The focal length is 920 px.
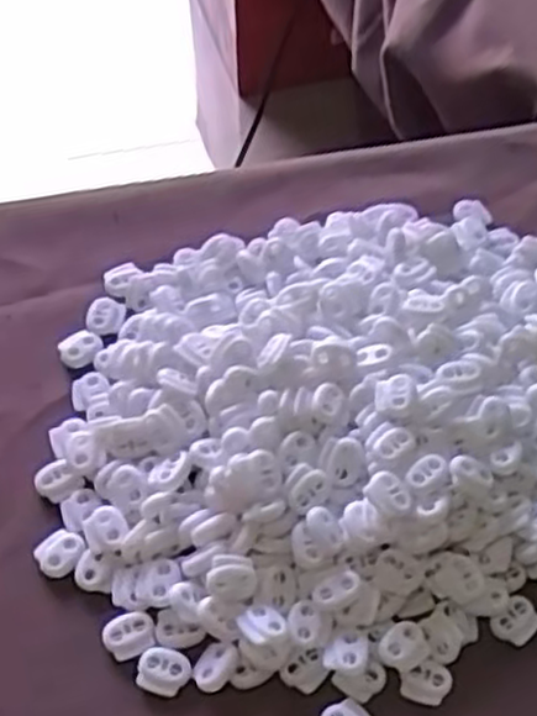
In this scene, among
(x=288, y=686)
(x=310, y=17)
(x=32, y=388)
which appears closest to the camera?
(x=288, y=686)

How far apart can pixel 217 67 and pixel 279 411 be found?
121.8 centimetres

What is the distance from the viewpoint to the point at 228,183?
1.804 ft

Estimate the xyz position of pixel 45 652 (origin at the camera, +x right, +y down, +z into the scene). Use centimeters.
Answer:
(-9.7, 12.8, 39.4)

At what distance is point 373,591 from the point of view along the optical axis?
1.284ft

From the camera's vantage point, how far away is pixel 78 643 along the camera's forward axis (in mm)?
394

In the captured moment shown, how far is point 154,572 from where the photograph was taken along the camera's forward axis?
403mm

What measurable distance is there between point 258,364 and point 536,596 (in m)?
0.17

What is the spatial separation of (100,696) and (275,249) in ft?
0.80

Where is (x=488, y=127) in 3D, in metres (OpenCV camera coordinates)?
(0.137, -0.141, 0.587)

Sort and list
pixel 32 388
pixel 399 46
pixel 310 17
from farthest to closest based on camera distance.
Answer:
pixel 310 17 > pixel 399 46 > pixel 32 388

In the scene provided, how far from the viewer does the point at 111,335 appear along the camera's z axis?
1.597 ft

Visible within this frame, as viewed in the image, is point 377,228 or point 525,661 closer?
point 525,661

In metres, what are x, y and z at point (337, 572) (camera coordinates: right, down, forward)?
(0.030, 0.093, 0.392)

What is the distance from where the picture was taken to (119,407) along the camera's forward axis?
45.2 cm

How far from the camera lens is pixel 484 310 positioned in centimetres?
45.9

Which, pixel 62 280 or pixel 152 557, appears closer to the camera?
pixel 152 557

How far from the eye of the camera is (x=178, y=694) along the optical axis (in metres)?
0.38

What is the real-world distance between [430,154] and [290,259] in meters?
0.13

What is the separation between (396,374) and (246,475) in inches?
3.37

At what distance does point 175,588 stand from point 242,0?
39.68 inches

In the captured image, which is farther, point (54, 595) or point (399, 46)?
point (399, 46)

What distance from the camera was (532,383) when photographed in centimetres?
43.6
